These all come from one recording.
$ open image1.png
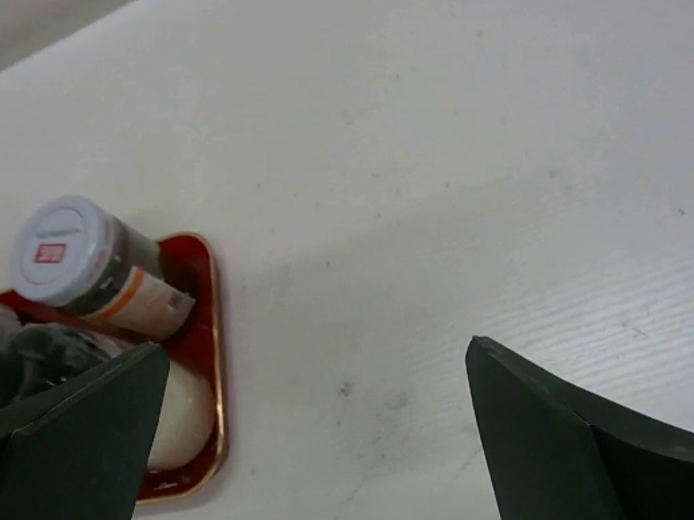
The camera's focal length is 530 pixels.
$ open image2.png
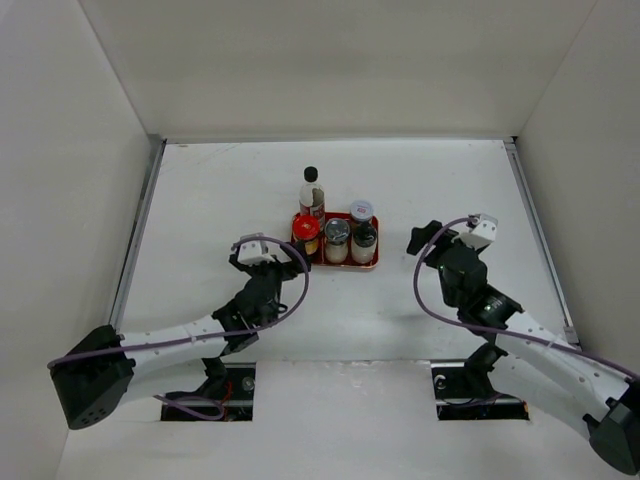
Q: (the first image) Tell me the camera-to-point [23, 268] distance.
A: 10.7 inches.
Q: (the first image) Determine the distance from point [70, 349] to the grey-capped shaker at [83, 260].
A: 2.1 inches.
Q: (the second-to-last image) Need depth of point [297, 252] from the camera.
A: 13.4 inches.
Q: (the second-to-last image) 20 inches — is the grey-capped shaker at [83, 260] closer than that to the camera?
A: Yes.
